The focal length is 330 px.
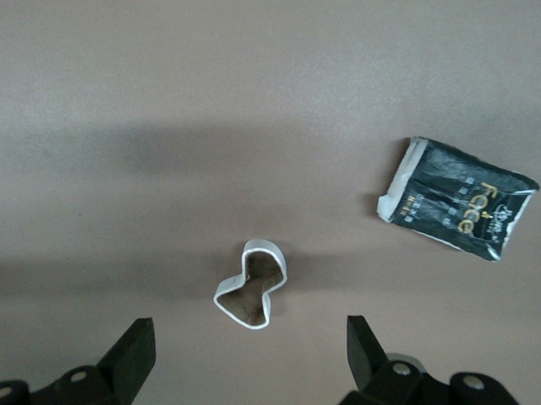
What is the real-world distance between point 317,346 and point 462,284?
11.0cm

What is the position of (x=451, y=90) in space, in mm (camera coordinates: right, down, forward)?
(108, -68, 195)

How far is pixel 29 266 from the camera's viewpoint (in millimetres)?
229

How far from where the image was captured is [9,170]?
214mm

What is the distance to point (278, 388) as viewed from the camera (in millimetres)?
246

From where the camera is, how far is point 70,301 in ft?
0.771

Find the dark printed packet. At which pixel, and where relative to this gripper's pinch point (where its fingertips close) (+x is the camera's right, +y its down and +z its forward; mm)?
[460, 209], offset (116, -56, 18)

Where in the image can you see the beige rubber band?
(253, 285)

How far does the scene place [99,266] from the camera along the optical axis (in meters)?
0.228

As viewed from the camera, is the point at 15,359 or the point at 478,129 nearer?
the point at 478,129

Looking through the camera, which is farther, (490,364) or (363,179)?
(490,364)

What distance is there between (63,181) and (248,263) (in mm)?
134

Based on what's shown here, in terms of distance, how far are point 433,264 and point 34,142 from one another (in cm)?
27.5

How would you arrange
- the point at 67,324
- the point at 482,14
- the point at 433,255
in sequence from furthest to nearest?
the point at 67,324 > the point at 433,255 > the point at 482,14

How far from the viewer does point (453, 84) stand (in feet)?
0.636

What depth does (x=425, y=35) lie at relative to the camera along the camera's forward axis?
18.8 centimetres

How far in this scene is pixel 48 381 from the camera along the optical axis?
0.251 m

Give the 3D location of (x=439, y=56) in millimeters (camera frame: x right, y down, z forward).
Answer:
(98, -87, 191)

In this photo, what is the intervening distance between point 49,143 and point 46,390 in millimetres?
161
